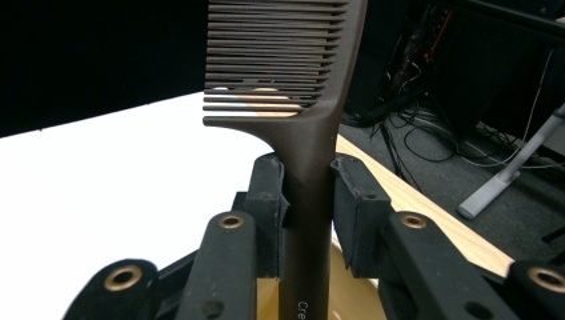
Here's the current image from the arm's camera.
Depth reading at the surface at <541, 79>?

124.7 cm.

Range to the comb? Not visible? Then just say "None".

9.4 cm.

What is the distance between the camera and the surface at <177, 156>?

33.5 cm.

